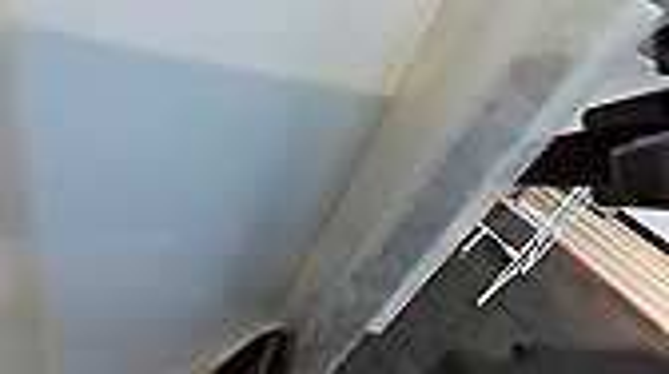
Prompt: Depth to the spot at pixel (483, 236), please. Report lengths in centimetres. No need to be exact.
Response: 219 cm.

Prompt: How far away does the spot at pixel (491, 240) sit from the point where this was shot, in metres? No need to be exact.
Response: 2.18 m.

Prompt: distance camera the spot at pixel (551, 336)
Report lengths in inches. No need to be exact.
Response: 67 in.

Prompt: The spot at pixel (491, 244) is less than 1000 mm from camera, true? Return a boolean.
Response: False

